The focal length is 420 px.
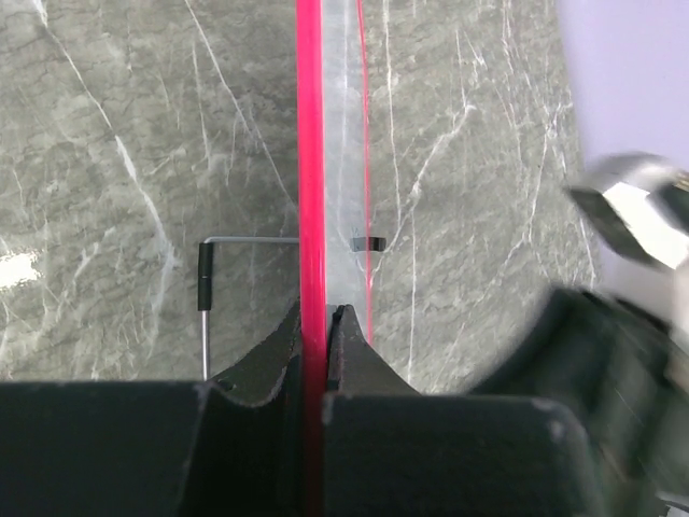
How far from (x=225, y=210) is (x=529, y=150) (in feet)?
1.437

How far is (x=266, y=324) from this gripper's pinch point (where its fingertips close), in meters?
0.225

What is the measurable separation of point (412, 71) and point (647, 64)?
15.69 inches

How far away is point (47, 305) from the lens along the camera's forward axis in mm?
277

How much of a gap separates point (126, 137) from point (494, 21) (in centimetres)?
47.9

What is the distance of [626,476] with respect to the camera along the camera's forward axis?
6.04 inches

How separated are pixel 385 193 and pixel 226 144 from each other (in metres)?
0.170

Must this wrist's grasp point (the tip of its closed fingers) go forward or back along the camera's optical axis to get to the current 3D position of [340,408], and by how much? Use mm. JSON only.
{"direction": "back", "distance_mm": 117}

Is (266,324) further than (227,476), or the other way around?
(266,324)

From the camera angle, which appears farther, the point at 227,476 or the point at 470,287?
the point at 470,287

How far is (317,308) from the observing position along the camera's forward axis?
10.1 cm

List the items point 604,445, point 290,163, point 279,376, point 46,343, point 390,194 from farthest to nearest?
point 390,194
point 290,163
point 46,343
point 604,445
point 279,376

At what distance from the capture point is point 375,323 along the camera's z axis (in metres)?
0.428

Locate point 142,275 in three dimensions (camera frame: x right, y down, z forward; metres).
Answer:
(-0.148, 0.010, 0.309)

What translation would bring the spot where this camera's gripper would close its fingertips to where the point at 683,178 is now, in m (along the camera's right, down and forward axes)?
(0.132, -0.049, 0.006)

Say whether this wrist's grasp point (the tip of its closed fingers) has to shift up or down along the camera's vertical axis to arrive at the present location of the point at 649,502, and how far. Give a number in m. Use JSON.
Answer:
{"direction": "down", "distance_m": 0.071}

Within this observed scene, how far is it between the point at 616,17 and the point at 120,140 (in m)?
0.698

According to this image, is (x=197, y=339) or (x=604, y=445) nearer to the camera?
(x=604, y=445)

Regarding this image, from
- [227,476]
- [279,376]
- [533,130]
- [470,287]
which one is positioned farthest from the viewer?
[533,130]

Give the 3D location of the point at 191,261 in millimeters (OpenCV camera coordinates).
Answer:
(-119, 0, 329)

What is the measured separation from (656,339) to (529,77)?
0.535 meters

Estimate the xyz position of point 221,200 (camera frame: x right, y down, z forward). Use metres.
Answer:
(-0.099, -0.049, 0.342)

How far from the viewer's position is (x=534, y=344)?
0.596 feet

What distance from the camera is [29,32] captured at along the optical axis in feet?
0.894

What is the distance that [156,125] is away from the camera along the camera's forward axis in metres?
0.315

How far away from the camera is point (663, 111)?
60.6 cm

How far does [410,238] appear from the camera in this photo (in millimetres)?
456
